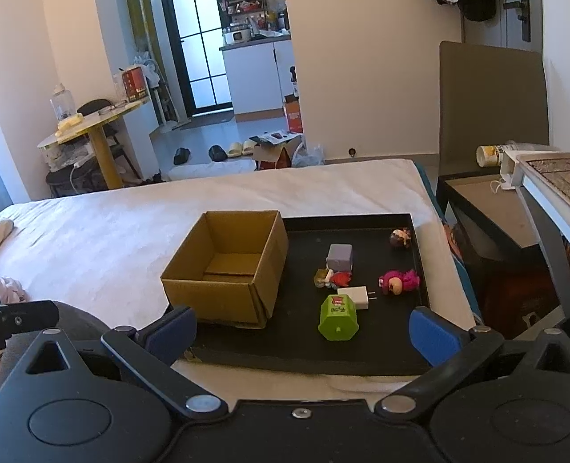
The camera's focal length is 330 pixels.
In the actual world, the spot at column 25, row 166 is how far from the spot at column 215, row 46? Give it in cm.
The distance is about 238.4 cm.

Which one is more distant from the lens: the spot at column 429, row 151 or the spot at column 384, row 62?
The spot at column 429, row 151.

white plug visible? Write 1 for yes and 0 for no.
1

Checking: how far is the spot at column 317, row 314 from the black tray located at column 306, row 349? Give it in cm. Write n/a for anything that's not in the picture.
My estimate is 6.9 cm.

